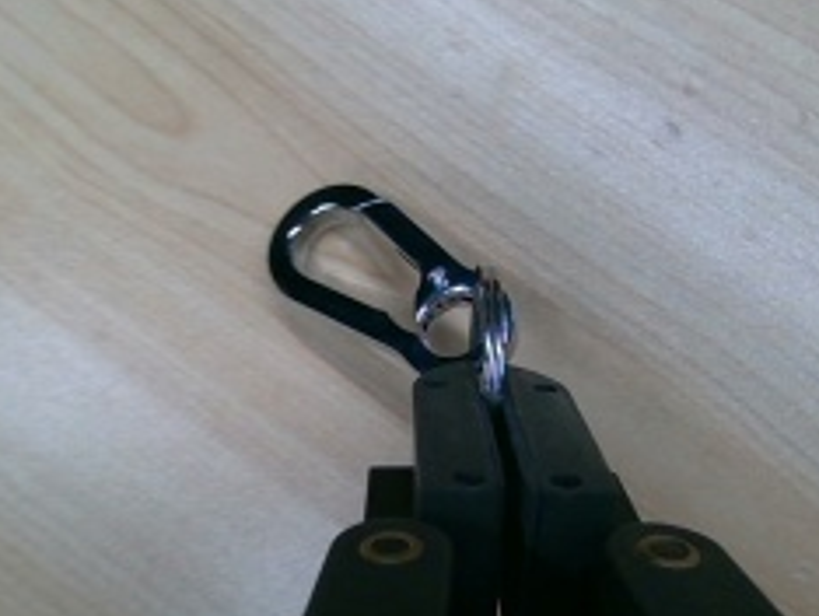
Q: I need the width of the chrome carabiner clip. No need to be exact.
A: Approximately 2 cm
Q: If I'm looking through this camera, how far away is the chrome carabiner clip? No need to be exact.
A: Approximately 14 cm
